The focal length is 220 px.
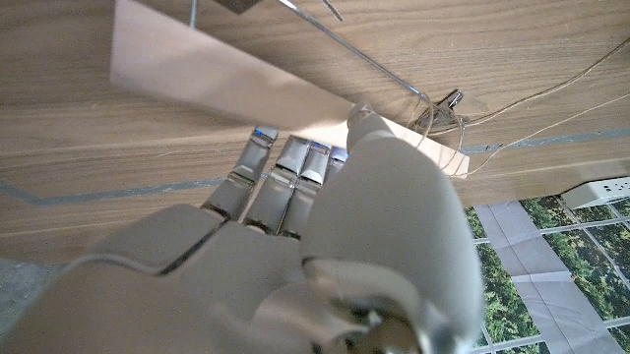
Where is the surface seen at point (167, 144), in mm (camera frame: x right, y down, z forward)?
(-165, -41, 239)

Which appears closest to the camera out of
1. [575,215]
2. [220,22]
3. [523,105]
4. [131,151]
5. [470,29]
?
[220,22]

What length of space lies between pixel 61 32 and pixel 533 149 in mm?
595

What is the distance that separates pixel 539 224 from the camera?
1.958ft

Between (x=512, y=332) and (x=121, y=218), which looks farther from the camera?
(x=512, y=332)

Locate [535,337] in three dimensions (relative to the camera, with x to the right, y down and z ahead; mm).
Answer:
(451, 296, 457)

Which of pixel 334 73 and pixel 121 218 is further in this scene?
pixel 121 218

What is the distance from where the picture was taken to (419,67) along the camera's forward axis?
0.21m

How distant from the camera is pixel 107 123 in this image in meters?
0.21

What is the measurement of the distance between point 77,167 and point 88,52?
0.16 m

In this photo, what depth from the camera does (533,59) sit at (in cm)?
22.1

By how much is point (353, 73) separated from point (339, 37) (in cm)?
3.6

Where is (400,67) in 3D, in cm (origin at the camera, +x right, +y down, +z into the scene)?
(7.6, -10.2, 20.5)

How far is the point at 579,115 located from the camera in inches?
12.50

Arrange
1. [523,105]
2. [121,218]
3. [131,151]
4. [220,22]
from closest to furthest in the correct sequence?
[220,22], [131,151], [523,105], [121,218]

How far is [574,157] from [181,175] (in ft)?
2.33

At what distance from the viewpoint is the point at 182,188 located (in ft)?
1.03

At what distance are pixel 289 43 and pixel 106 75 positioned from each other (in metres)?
0.14

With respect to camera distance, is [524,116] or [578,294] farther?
[578,294]

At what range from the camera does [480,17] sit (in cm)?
17.8

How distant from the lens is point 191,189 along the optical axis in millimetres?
320

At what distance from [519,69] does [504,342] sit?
50.0 cm

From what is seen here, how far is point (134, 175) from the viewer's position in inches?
10.80
